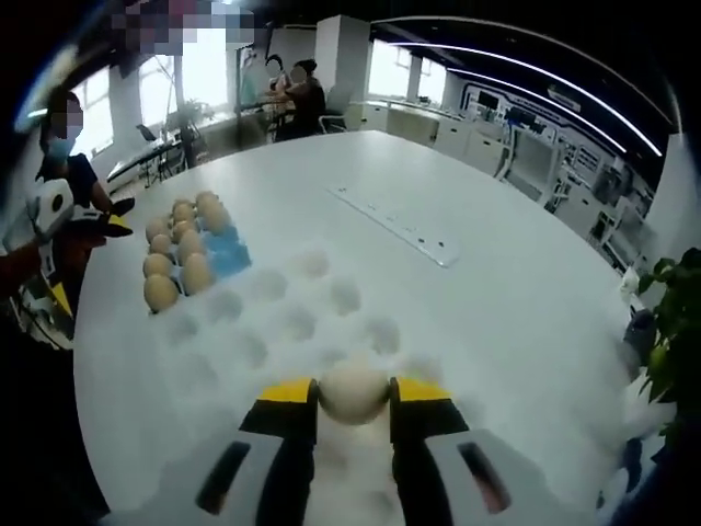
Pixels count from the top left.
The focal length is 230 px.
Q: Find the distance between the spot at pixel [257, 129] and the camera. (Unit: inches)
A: 67.8 inches
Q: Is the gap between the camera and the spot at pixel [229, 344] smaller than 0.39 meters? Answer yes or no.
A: yes
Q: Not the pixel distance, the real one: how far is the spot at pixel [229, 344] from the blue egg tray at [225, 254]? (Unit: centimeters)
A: 12.1 centimeters
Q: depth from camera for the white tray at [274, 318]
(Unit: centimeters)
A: 20.1 centimeters
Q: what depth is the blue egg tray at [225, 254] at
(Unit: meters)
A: 0.248 meters
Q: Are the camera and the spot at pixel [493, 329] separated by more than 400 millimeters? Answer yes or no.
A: no
